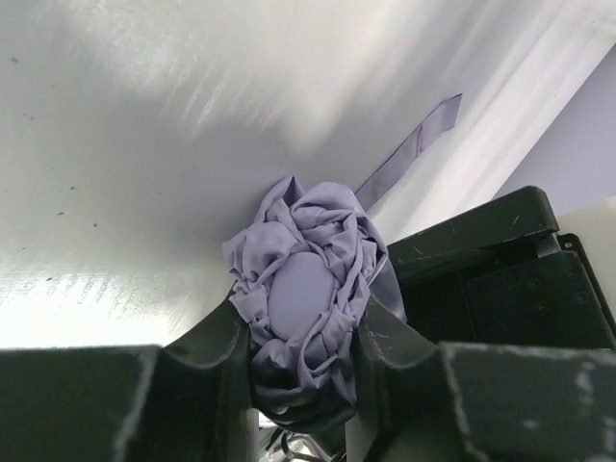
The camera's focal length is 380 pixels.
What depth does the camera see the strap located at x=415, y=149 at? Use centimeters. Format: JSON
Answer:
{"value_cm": 21.3}
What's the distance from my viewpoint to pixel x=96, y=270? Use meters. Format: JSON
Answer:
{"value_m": 0.092}
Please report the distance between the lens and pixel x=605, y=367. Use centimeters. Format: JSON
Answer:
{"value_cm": 3.2}
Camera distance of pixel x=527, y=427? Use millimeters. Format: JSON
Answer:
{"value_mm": 32}
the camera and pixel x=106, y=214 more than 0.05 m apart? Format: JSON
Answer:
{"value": true}
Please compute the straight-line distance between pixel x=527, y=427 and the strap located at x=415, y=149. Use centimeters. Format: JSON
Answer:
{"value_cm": 19.6}
